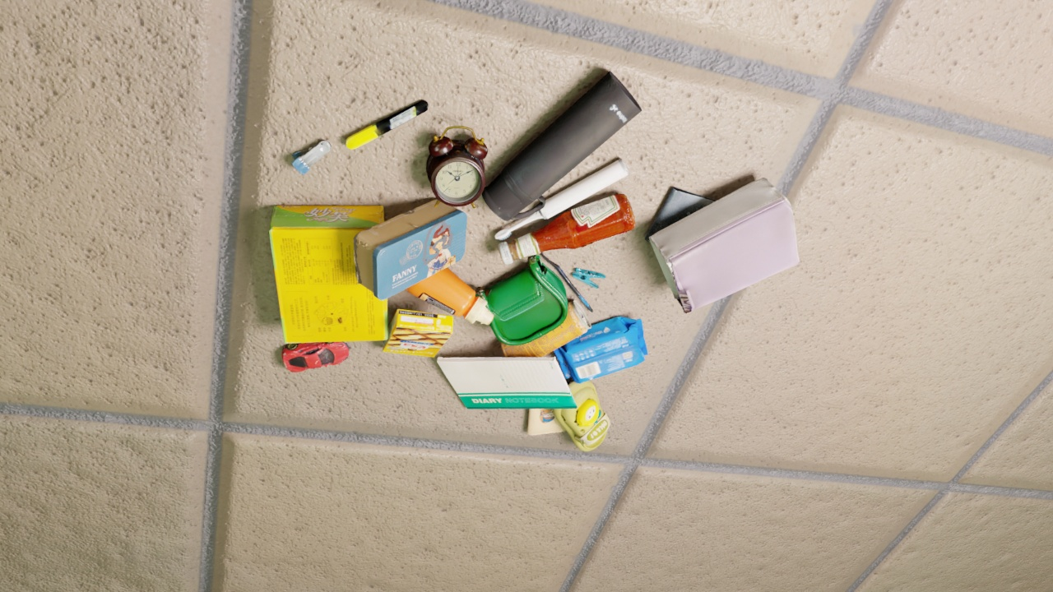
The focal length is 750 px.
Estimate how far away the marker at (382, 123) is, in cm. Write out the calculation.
Edges: (345, 145), (428, 103)
True size across the view ~ 12.4 cm
Size in the image = sqrt((428 - 345)**2 + (145 - 103)**2) = 93 px
Depth = focal length * true size / size in the image = 750 * 12.4 / 93 = 100.0 cm
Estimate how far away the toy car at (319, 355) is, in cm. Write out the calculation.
Edges: (282, 358), (349, 353)
True size across the view ~ 10.9 cm
Size in the image = sqrt((349 - 282)**2 + (358 - 353)**2) = 67 px
Depth = focal length * true size / size in the image = 750 * 10.9 / 67 = 122.0 cm
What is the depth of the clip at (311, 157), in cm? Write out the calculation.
Edges: (295, 169), (327, 140)
True size across the view ~ 5.8 cm
Size in the image = sqrt((327 - 295)**2 + (169 - 140)**2) = 43 px
Depth = focal length * true size / size in the image = 750 * 5.8 / 43 = 101.2 cm
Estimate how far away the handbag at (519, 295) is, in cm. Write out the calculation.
Edges: (490, 328), (562, 280)
True size across the view ~ 13.5 cm
Size in the image = sqrt((562 - 490)**2 + (328 - 280)**2) = 87 px
Depth = focal length * true size / size in the image = 750 * 13.5 / 87 = 116.4 cm
